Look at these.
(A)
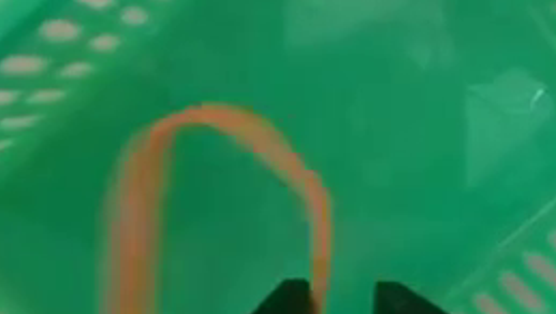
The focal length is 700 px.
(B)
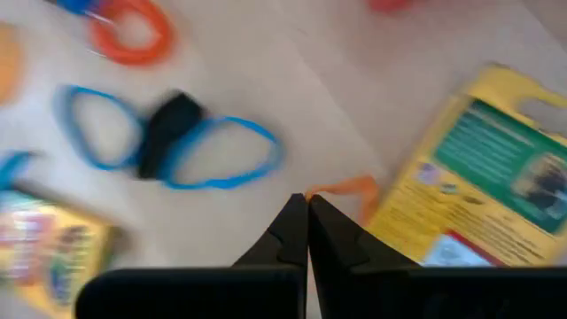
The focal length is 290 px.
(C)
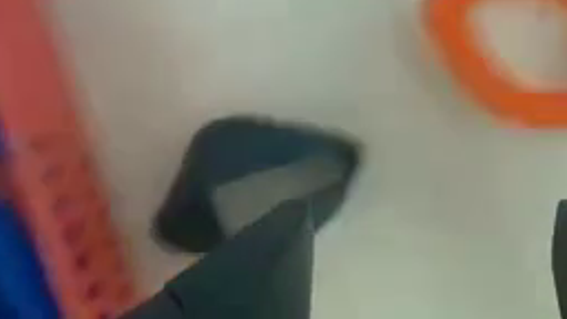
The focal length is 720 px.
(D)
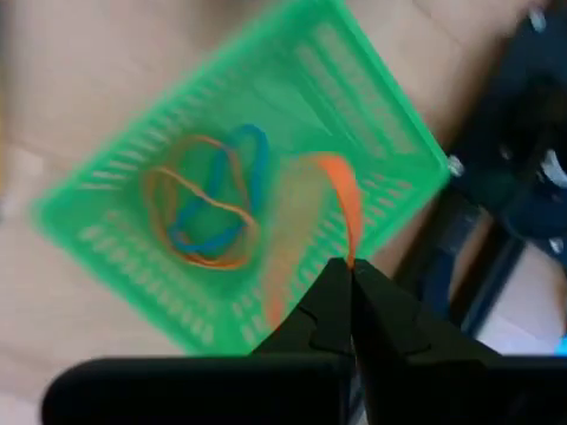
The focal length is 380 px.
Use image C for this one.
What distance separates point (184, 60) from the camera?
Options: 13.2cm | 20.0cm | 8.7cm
20.0cm
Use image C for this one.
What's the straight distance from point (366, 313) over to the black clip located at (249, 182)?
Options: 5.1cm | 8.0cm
5.1cm
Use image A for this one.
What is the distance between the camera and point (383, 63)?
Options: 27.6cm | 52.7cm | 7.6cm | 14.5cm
14.5cm
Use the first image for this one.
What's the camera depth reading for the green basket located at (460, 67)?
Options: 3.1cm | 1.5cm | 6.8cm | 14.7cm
14.7cm
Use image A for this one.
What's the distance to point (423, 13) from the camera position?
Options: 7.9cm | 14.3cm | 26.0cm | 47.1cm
14.3cm
